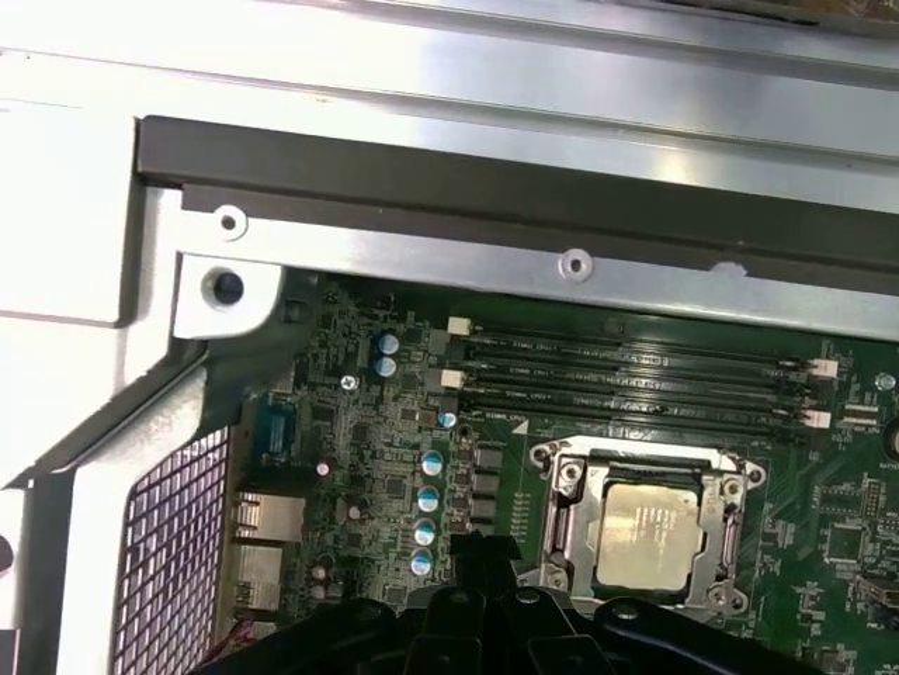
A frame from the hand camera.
The cpu is at a depth of twenty-three centimetres.
The real-world width of the cpu is close to four centimetres.
